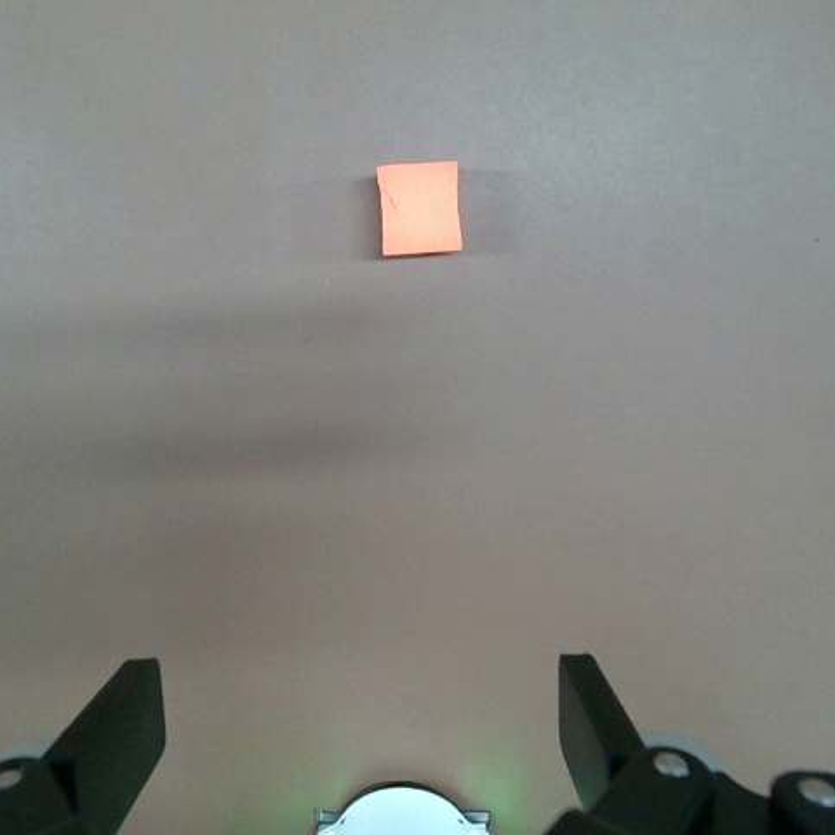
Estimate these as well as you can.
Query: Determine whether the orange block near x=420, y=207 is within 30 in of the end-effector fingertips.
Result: Yes.
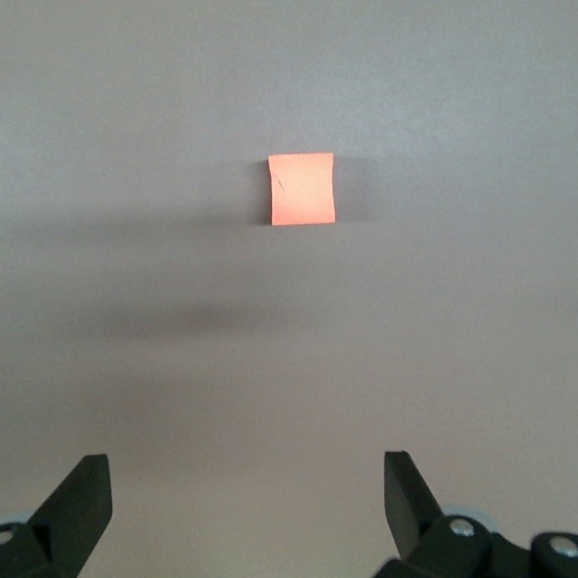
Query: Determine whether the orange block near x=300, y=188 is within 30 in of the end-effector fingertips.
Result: Yes.
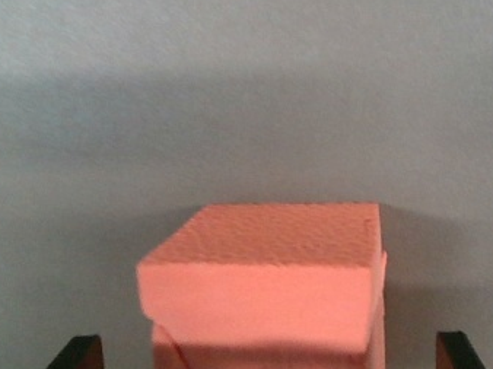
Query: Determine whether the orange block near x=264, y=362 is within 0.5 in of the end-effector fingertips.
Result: No.
